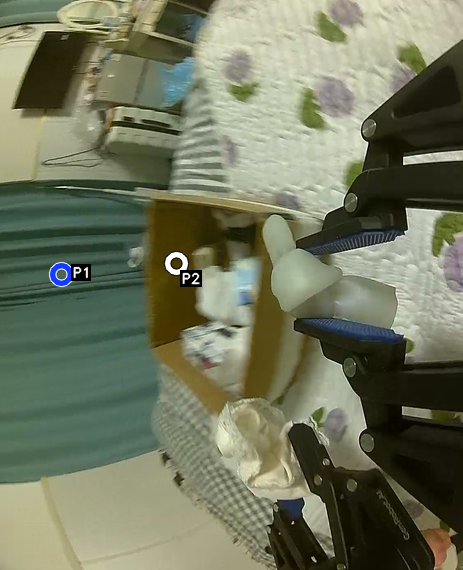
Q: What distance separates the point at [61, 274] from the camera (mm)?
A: 1735 millimetres
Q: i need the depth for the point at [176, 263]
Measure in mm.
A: 343 millimetres
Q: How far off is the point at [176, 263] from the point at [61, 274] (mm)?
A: 1916 millimetres
